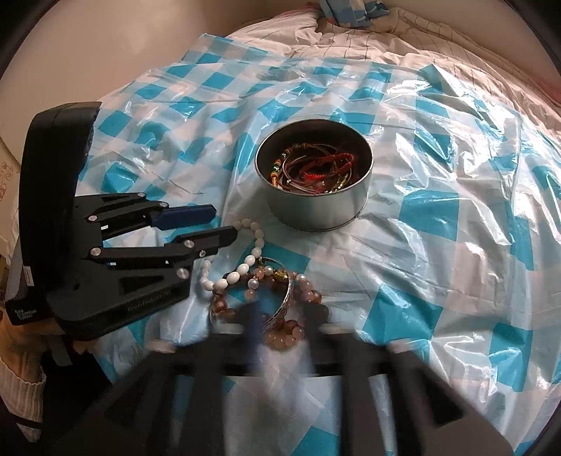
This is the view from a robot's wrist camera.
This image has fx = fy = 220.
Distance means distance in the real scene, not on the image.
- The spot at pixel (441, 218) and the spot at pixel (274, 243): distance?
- Roughly 149 mm in a straight line.
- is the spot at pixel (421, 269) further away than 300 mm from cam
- No.
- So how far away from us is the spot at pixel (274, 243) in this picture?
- Around 182 mm.
